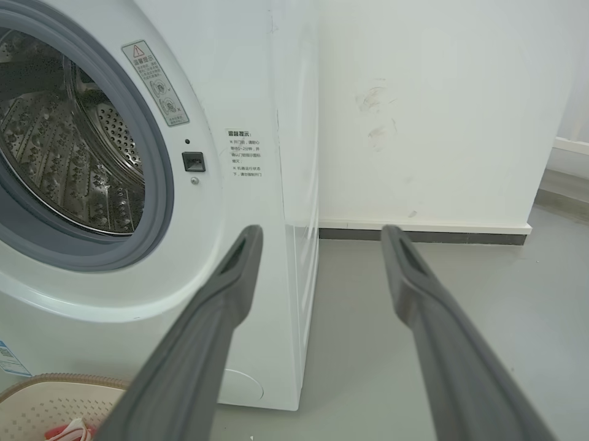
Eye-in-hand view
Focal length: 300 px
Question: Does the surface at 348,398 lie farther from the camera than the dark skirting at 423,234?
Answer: no

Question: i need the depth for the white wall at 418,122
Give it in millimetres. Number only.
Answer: 828

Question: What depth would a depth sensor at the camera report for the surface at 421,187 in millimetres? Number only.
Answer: 917

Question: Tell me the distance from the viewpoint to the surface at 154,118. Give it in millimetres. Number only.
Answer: 329

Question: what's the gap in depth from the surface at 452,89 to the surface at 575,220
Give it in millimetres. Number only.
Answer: 308

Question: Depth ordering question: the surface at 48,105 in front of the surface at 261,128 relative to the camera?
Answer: no

